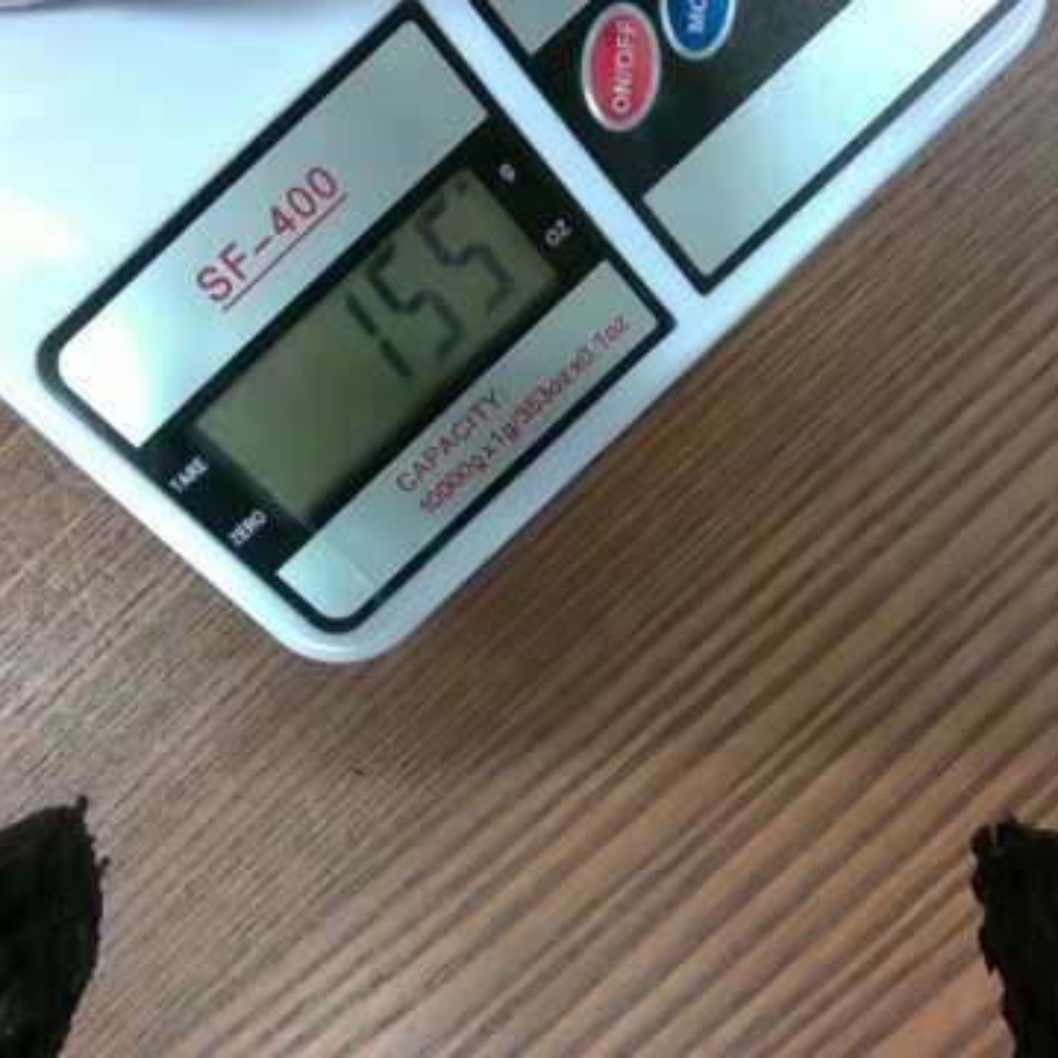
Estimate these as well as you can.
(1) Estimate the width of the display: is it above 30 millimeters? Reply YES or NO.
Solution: NO.
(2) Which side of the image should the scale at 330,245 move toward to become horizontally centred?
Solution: right
